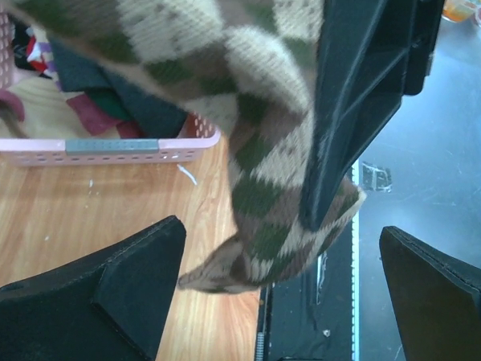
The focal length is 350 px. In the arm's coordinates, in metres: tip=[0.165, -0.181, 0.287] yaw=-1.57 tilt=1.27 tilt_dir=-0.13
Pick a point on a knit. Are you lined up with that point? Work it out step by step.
Knit: at (212, 48)
Where the gripper would land if lowered vertically: (279, 230)
Offset right in the picture: about -0.046 m
Offset up in the picture: about 0.021 m
Picture right, in the arm's axes = (cos(yaw), sin(yaw)) = (cos(-1.57), sin(-1.57)) = (0.001, -1.000)
Picture up, in the arm's axes = (-sin(yaw), cos(yaw)) = (1.000, 0.001)
Move = offset right * picture right + offset up * picture up = -0.046 * (0.001, -1.000) + 0.021 * (1.000, 0.001) = (0.021, 0.046) m
Goal = tip + move = (0.165, -0.181) + (0.021, 0.046) = (0.186, -0.135) m
Length of the move = sqrt(0.021^2 + 0.046^2) = 0.051 m
Lined up (within 0.02 m)? 0.051 >= 0.02, so no
